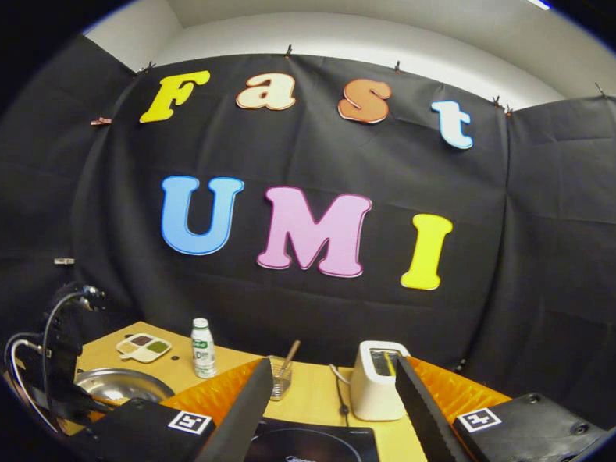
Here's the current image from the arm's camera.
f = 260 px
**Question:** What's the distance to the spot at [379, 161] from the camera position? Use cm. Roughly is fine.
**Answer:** around 92 cm

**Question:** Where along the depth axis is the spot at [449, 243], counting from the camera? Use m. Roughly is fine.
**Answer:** around 0.88 m

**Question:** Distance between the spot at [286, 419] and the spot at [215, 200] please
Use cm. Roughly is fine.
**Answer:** around 81 cm

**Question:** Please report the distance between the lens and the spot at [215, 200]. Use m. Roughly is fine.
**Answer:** around 0.87 m

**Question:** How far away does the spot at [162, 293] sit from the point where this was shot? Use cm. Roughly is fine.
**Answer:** around 85 cm

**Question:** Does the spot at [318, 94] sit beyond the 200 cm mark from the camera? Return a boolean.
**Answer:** false

